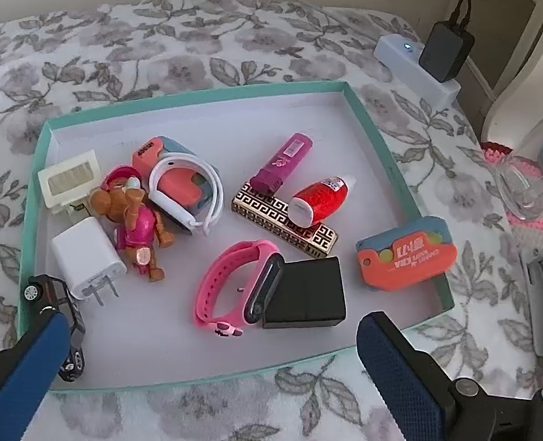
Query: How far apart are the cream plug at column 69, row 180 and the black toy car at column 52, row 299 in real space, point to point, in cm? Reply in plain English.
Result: 9.5cm
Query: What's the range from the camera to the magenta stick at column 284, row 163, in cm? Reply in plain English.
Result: About 26.5cm from the camera.
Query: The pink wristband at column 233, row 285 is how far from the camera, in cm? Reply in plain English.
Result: Roughly 23.6cm from the viewpoint.
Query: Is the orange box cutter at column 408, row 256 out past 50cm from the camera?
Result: no
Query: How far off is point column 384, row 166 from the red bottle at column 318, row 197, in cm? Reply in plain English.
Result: It comes to 8.9cm.
